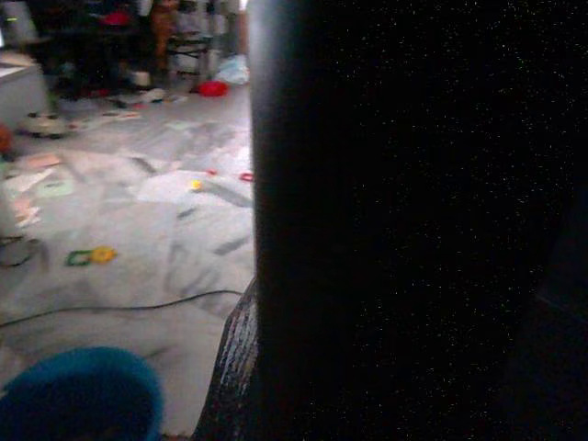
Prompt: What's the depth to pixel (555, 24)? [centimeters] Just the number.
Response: 5

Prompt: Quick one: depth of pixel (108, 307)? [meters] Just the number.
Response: 0.97

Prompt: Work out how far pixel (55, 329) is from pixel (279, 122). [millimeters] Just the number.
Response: 1062

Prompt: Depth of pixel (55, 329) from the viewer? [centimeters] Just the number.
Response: 90

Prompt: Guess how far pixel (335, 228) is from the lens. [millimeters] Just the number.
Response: 61

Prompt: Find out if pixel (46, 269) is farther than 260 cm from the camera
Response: No

